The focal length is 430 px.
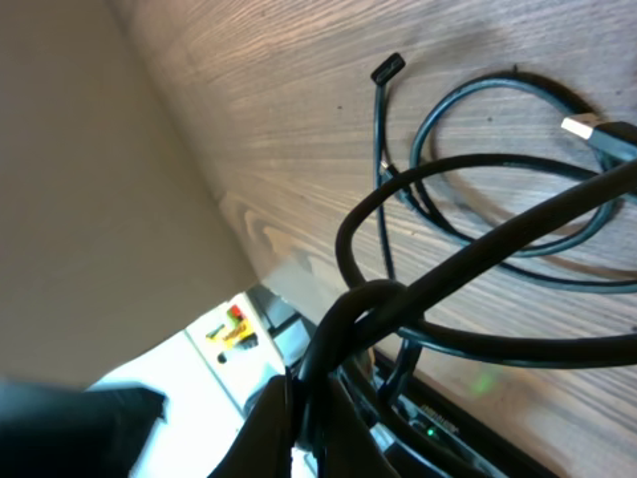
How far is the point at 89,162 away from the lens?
0.68 meters

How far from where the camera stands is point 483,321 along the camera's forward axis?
300 mm

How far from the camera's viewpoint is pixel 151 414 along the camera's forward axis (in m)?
0.14

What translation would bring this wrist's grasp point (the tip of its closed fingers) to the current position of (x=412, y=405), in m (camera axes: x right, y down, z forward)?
(0.097, 0.134, 0.342)

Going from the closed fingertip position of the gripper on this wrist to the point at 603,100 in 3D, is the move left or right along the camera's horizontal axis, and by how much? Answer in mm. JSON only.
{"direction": "right", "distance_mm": 106}

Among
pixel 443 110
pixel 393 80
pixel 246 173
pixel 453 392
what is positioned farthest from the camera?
pixel 246 173

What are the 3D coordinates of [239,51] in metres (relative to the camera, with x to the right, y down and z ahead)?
(-0.070, -0.166, 0.376)

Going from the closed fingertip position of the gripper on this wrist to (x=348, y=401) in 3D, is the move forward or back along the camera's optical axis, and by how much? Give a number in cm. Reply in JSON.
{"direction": "back", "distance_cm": 1.7}

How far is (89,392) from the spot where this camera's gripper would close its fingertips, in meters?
0.09

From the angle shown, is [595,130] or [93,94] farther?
[93,94]

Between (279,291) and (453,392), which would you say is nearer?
(453,392)

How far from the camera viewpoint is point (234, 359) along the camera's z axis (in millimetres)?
2398

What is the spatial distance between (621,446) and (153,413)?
26.6 cm

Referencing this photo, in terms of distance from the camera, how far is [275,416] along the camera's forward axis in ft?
0.23

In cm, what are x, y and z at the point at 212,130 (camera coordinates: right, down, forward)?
(-14.2, -14.5, 57.3)

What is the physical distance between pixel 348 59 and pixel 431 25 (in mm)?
72

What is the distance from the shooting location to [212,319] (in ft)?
7.45

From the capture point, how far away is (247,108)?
430mm

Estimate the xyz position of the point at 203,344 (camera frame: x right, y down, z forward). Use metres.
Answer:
(-0.632, 0.580, 2.350)

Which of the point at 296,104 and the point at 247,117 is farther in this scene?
the point at 247,117

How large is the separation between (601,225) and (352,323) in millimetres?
151

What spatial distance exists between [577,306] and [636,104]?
0.362 feet

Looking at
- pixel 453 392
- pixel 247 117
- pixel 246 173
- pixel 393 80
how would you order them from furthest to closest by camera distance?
pixel 246 173
pixel 247 117
pixel 453 392
pixel 393 80

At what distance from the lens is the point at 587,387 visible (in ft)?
0.82

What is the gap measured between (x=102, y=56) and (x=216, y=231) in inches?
13.55

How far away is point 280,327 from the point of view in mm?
2381

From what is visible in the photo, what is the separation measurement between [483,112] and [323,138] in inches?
6.17
